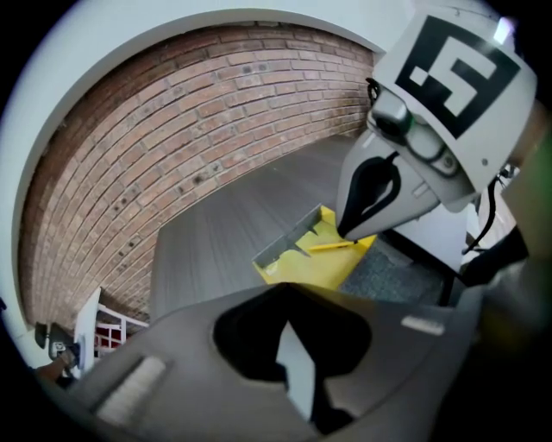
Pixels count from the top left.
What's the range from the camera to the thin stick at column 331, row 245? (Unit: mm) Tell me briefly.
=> Its depth is about 249mm.
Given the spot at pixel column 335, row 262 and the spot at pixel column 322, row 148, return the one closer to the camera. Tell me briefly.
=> That would be the spot at pixel column 335, row 262.
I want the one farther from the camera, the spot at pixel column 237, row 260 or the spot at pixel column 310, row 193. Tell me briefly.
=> The spot at pixel column 310, row 193 is more distant.
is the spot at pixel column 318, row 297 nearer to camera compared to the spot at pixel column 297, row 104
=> yes
